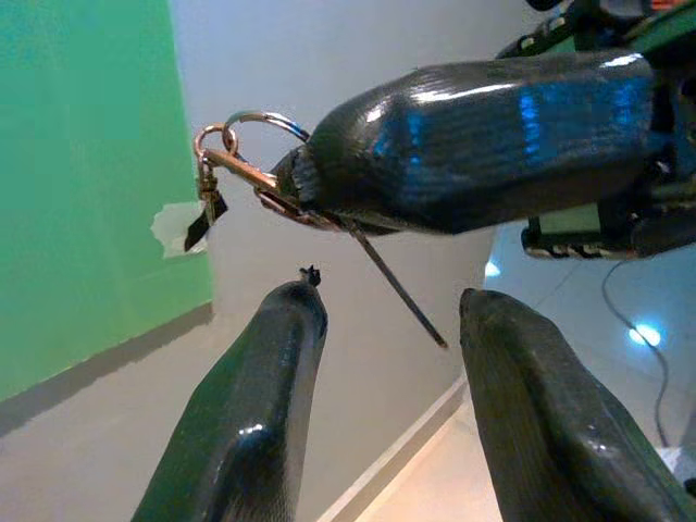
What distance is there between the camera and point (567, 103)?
6.9 cm

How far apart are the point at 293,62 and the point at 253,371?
387 millimetres

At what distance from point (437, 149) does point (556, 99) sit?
0.021 meters

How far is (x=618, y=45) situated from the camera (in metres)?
0.103

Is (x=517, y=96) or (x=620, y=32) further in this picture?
(x=620, y=32)

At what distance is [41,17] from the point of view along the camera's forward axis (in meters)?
0.244

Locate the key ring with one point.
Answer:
[235, 156]

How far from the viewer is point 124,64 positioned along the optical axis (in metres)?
0.283

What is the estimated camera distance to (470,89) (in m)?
0.066

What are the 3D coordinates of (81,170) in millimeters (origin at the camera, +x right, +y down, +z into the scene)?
(-176, -60, 287)

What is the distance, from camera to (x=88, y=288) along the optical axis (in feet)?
1.045

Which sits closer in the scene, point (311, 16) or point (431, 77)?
point (431, 77)

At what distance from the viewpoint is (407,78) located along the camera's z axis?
0.224 ft

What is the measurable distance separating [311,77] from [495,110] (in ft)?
1.277

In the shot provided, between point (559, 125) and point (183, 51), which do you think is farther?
point (183, 51)

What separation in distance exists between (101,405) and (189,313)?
102 mm

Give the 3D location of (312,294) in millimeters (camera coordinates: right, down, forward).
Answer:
(-8, 7, 92)

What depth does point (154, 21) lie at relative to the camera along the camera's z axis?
0.288 m
